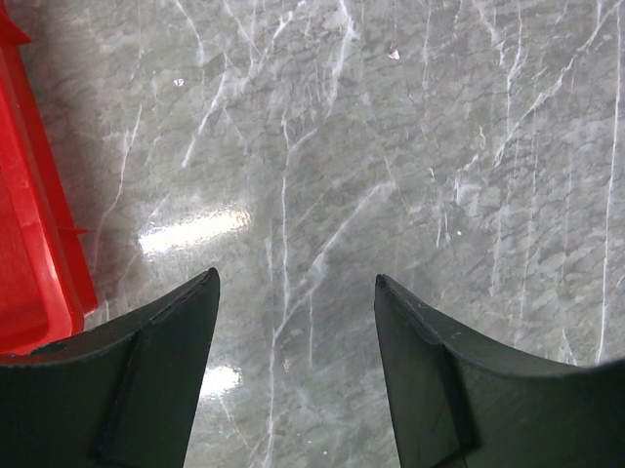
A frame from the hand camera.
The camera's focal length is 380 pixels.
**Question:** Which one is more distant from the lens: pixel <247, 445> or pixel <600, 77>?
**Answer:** pixel <600, 77>

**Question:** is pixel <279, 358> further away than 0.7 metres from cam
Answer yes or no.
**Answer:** no

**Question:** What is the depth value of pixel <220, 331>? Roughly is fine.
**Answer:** 0.29 metres

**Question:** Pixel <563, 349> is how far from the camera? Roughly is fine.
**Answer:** 0.33 metres

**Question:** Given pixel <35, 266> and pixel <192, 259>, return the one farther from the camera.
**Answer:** pixel <192, 259>

